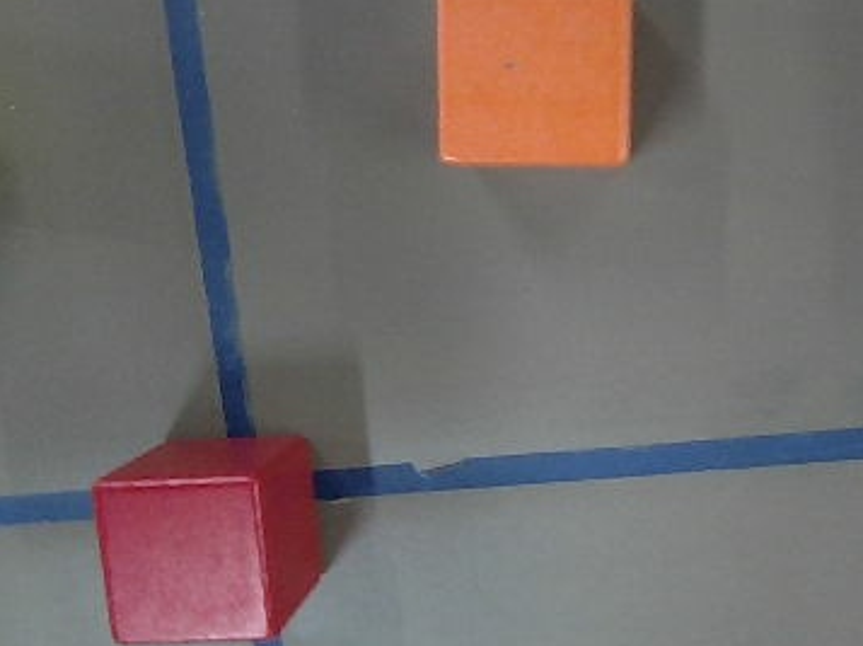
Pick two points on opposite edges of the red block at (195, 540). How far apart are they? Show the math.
Physical size ~ 6.4 cm
Endpoints: (100, 545), (317, 534)
Size in the image = sqrt((317 - 100)**2 + (545 - 534)**2) = 217 px
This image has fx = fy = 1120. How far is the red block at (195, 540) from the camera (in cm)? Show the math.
Distance = focal length * physical size / size in the image = 1120 * 6.4 / 217 = 33.0 cm
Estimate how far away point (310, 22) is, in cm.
33.5
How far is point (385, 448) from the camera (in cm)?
35.6
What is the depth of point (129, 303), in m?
0.355
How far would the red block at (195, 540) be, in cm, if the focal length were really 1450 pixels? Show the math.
Distance = focal length * physical size / size in the image = 1450 * 6.4 / 217 = 42.8 cm
